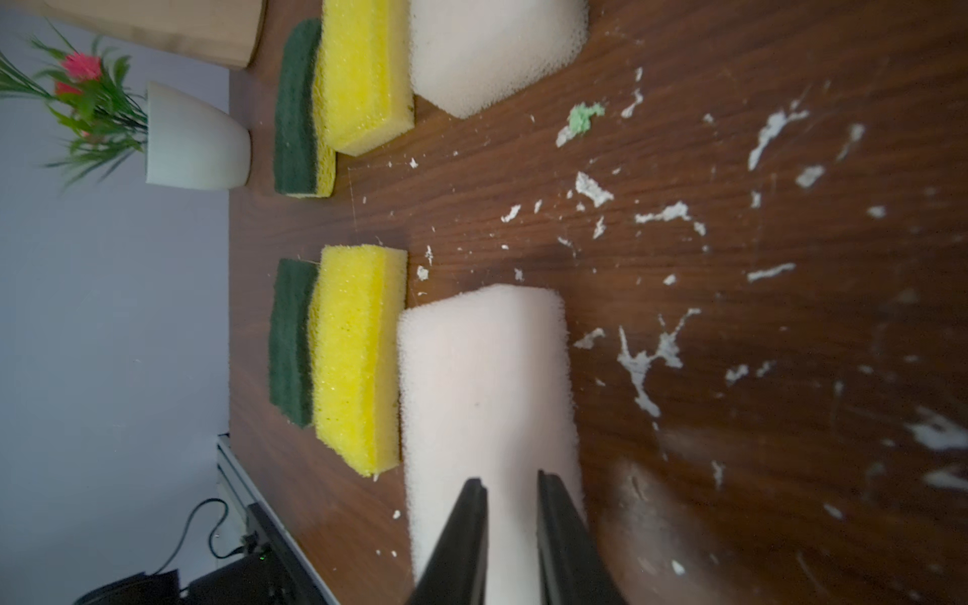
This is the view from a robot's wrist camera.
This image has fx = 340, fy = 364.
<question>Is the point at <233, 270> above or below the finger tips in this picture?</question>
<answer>above</answer>
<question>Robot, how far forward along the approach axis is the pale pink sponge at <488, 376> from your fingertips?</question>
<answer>24 millimeters</answer>
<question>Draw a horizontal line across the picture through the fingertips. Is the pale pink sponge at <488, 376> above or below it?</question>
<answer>above</answer>
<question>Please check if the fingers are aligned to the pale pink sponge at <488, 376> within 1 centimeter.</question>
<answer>no</answer>
